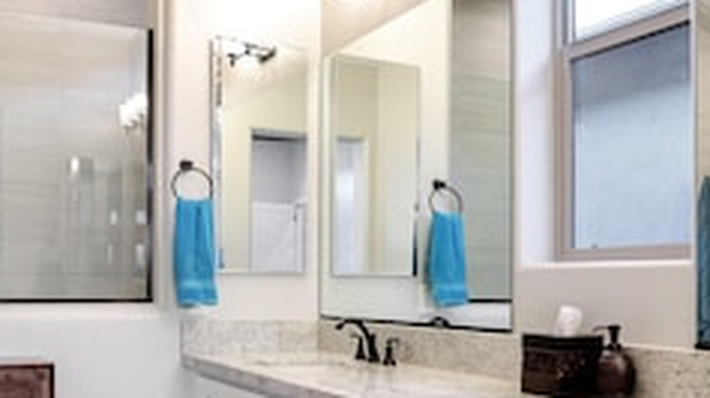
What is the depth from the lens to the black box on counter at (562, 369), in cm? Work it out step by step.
Opposite edges: (520, 365), (599, 365)
Real span across the line of sight ≈ 18.4 cm
Span in pixels = 599 - 520 = 79 px
Focal length ≈ 860 px
Distance = focal length · real span / span in pixels = 860 · 18.4 / 79 = 200.3 cm
